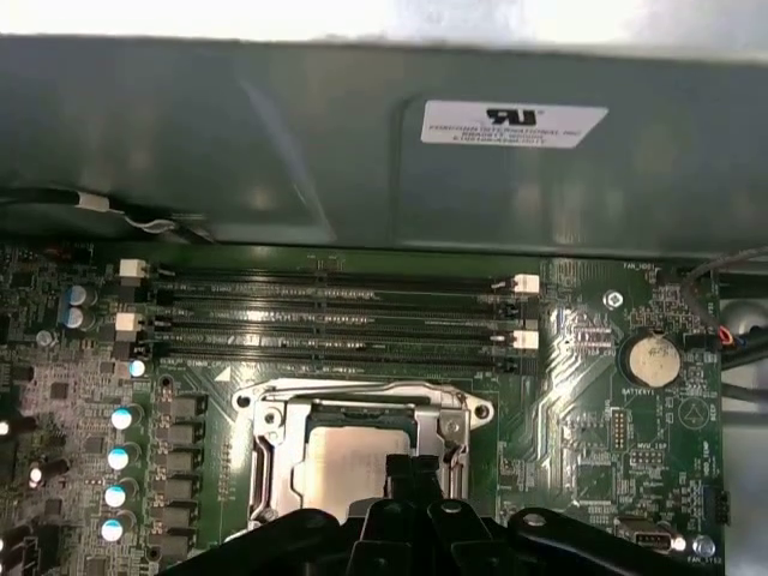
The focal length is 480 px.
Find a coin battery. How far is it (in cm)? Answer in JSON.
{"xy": [654, 355], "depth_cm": 18.3}
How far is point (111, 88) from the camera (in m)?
0.083
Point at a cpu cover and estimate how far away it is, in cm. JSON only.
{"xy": [274, 450], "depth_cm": 18.2}
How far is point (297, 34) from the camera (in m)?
0.064
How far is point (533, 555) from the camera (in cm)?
10.3
